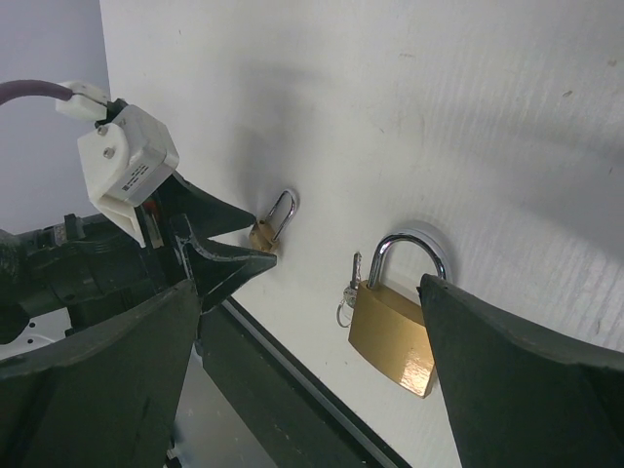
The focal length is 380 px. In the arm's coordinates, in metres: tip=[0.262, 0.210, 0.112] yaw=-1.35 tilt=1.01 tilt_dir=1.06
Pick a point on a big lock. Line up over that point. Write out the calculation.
Big lock: at (394, 335)
Where the gripper would land: (448, 237)
Offset right in the image ≈ -0.021 m
Offset up in the image ≈ -0.065 m
Image right, in the arm's axes = (cos(yaw), sin(yaw)) = (cos(-1.35), sin(-1.35)) = (0.219, -0.976)
Image up, in the arm's axes = (-sin(yaw), cos(yaw)) = (0.976, 0.219)
Move = offset right × image right + offset up × image up = -0.021 × (0.219, -0.976) + (-0.065) × (0.976, 0.219) = (-0.068, 0.006) m
Goal = tip + move = (0.262, 0.210) + (-0.068, 0.006) = (0.194, 0.216) m
Distance to move = √((-0.068)² + 0.006²) = 0.068 m
Lined up before moving (within 0.02 m)? 0.068 ≥ 0.02, so no
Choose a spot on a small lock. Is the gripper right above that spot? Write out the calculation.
Small lock: at (263, 235)
Where the gripper would land: (448, 237)
Offset right in the image ≈ -0.170 m
Offset up in the image ≈ -0.032 m
Image right, in the arm's axes = (cos(yaw), sin(yaw)) = (cos(-1.35), sin(-1.35)) = (0.219, -0.976)
Image up, in the arm's axes = (-sin(yaw), cos(yaw)) = (0.976, 0.219)
Move = offset right × image right + offset up × image up = -0.170 × (0.219, -0.976) + (-0.032) × (0.976, 0.219) = (-0.068, 0.159) m
Goal = tip + move = (0.262, 0.210) + (-0.068, 0.159) = (0.194, 0.369) m
Distance to move = √((-0.068)² + 0.159²) = 0.173 m
Lined up (within 0.02 m)? 0.173 ≥ 0.02, so no
